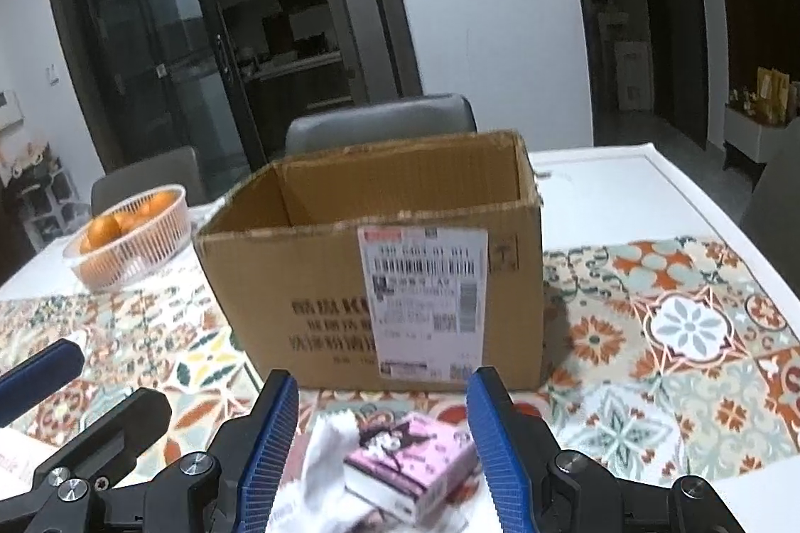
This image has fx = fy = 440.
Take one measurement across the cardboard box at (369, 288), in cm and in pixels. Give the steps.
Real span ≈ 20.4 cm
Edges: (364, 145), (373, 389)
Span in the image = sqrt((373 - 364)^2 + (389 - 145)^2) = 244 px
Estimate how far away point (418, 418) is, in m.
0.276
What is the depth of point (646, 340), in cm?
30.4
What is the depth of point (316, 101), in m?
3.367
